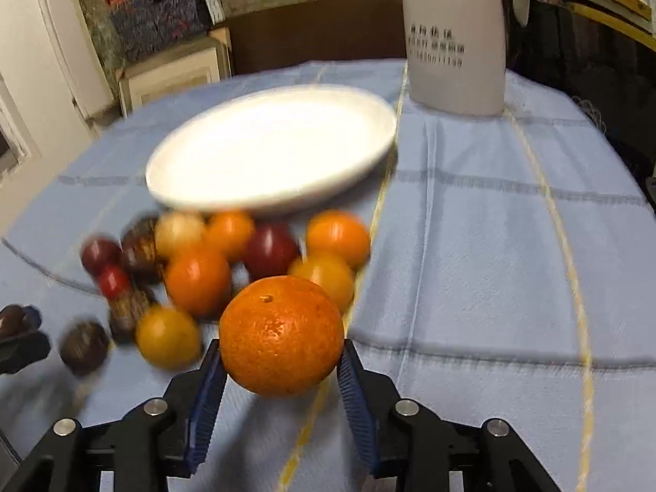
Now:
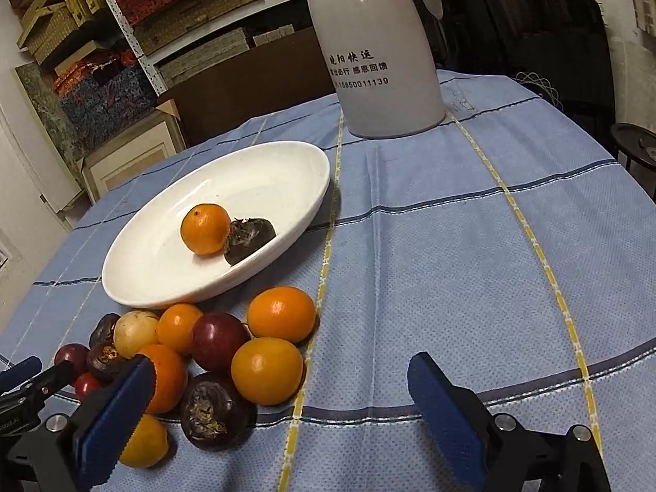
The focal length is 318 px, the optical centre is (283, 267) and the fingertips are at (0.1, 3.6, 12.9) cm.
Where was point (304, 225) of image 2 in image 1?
[368, 167]
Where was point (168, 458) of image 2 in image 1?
[196, 360]
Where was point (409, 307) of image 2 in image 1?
[451, 264]
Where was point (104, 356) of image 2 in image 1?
[141, 250]
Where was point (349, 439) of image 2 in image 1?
[388, 363]
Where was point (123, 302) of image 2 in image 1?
[166, 201]
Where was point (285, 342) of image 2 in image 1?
[344, 264]
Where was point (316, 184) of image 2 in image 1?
[381, 134]
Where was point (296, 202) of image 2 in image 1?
[360, 145]
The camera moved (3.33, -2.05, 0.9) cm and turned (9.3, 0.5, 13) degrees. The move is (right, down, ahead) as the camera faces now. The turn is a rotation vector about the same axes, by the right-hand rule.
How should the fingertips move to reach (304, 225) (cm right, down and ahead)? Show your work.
Match in image 1: (368, 167)
Lens distortion: too large to triangulate
Depth by eye ≈ 23.8 cm
Right of the camera = (x − centre x) × depth ÷ focal length = (304 − 283) × 23.8 ÷ 318 = 1.6 cm
Down from the camera = (y − centre y) × depth ÷ focal length = (225 − 267) × 23.8 ÷ 318 = -3.1 cm
From the fingertips = (right, down, depth) − fingertips = (1.6, -3.1, 23.8) − (0.1, 3.6, 12.9) = (1.5, -6.7, 10.9) cm
Between the fingers? no
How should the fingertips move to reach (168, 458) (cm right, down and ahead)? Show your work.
Match in image 1: (196, 360)
Lens distortion: too large to triangulate
Depth by eye ≈ 16.2 cm
Right of the camera ≈ -7.1 cm
Down from the camera ≈ 11.9 cm
From the fingertips = (right, down, depth) − fingertips = (-7.1, 11.9, 16.2) − (0.1, 3.6, 12.9) = (-7.2, 8.3, 3.3) cm
Between the fingers? no
